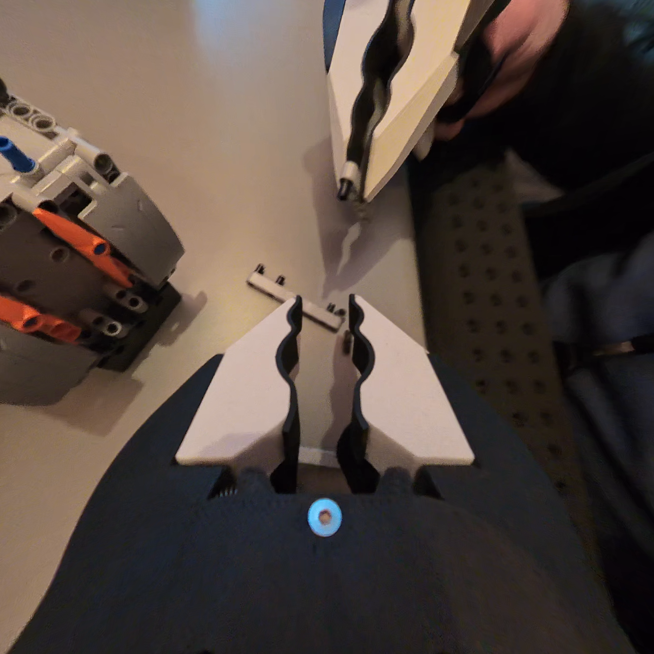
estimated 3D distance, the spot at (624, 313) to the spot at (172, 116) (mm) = 366
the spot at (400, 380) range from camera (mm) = 83
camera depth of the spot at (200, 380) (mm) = 83
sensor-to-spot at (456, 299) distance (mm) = 201
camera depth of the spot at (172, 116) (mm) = 212
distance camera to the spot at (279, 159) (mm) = 223
